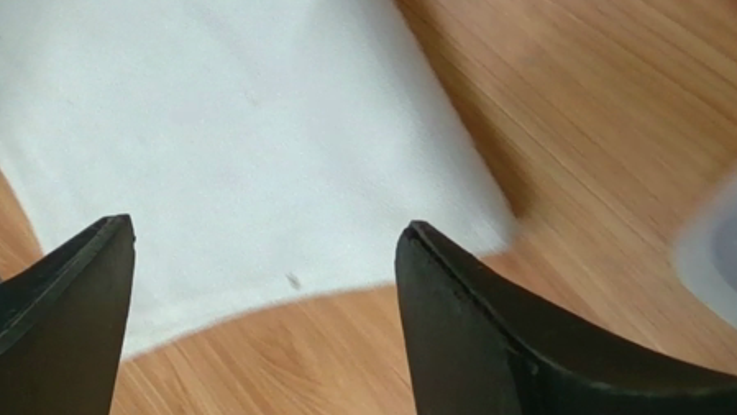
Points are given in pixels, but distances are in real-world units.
Pixel (119, 100) and pixel (371, 69) sit about 124mm from each other.
The 3D distance between pixel (562, 192) and pixel (181, 255) comes to 161mm.
Weighing pixel (657, 13) against pixel (181, 255) for camera distance, the nearer is pixel (657, 13).
Along the camera's viewing axis, pixel (119, 100) is 277mm out.
The distance between the lens and pixel (371, 69) is 208mm.
